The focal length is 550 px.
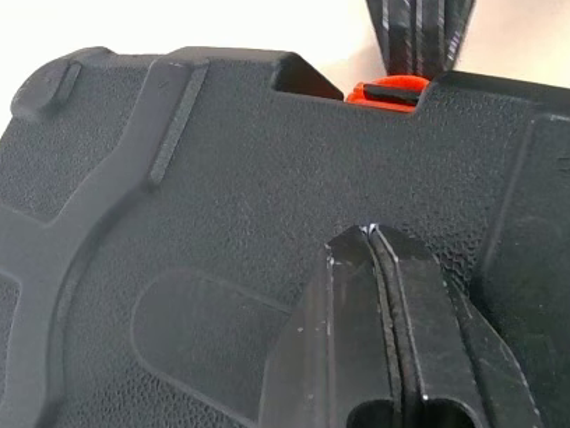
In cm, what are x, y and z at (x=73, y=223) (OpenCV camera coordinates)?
(-5.7, 0.3, 15.4)

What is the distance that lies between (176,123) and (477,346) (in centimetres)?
10.7

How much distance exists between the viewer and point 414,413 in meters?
0.059

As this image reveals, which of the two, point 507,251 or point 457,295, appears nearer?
point 457,295

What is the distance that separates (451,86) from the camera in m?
0.114

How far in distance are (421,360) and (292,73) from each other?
0.314 ft

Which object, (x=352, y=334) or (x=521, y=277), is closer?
(x=352, y=334)

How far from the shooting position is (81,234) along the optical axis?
150 millimetres

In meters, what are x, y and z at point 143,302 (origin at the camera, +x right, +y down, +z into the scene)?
(-0.033, 0.021, 0.131)

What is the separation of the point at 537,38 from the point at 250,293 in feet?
0.394

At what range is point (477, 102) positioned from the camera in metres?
0.110

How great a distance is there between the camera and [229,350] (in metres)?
0.112

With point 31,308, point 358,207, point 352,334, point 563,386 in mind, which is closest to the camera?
point 352,334

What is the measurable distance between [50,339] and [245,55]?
0.088m

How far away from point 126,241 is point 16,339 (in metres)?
0.041

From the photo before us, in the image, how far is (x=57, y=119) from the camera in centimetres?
18.0

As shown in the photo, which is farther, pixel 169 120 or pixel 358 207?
pixel 169 120

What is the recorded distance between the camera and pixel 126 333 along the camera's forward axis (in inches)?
5.11

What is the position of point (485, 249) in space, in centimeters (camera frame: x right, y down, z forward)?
(3.7, 0.7, 10.1)

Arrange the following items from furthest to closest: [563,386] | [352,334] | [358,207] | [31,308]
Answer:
1. [31,308]
2. [358,207]
3. [563,386]
4. [352,334]

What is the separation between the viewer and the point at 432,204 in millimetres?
107

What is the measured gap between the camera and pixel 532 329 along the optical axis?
0.093m
